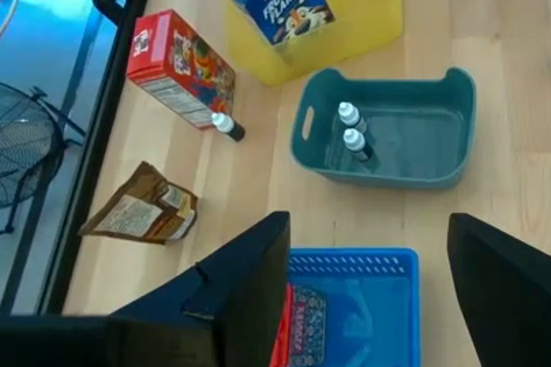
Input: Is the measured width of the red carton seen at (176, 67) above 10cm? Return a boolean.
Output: false
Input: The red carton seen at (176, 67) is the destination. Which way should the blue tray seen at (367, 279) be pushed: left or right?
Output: left
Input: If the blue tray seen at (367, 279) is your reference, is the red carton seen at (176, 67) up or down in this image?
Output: up
